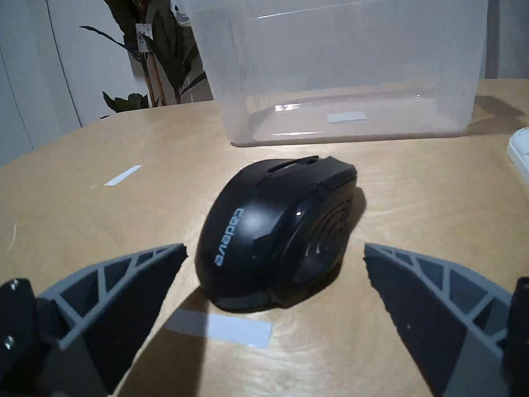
further back: the black mouse or the small white tag at (351,116) = the small white tag
width (the black mouse) = 6.4 cm
measured distance the black mouse at (273,239) to the storage container at (343,40) = 18.4 cm
